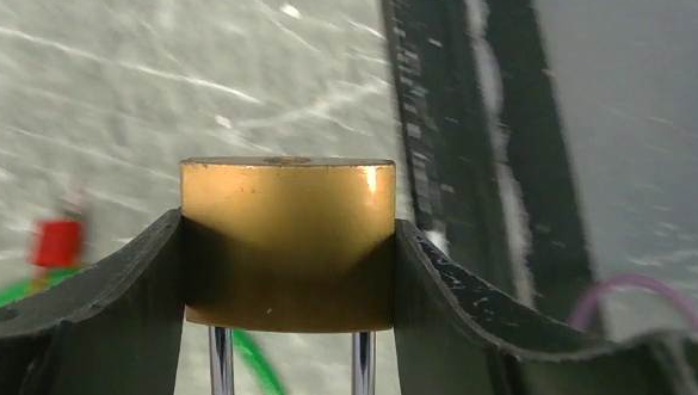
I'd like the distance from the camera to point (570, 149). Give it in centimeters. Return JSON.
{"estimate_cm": 40.3}
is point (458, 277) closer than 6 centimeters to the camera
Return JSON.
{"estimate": false}
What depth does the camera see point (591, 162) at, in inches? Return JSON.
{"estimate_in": 15.8}
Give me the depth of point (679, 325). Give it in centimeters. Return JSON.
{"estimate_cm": 38.8}
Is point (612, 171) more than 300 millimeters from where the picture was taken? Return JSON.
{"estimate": true}
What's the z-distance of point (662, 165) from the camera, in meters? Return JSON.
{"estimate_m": 0.406}
